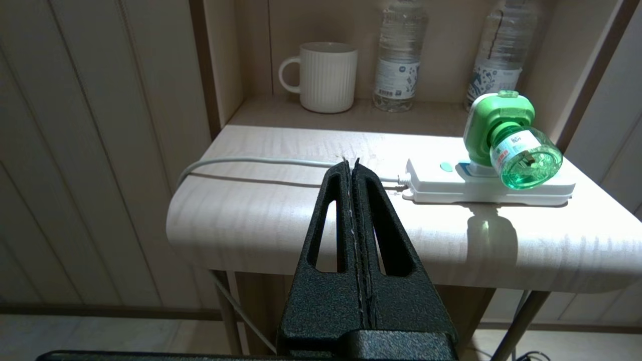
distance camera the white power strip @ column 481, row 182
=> roughly 292mm
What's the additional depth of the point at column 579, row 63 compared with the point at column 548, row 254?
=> roughly 103mm
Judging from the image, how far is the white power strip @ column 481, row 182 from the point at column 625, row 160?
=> roughly 484mm
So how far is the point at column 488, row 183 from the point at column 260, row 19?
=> roughly 401mm
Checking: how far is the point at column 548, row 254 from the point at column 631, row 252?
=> roughly 67mm
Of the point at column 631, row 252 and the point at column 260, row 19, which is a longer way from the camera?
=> the point at column 260, row 19
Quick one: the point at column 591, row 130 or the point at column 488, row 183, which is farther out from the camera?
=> the point at column 591, row 130
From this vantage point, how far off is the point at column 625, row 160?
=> roughly 566mm
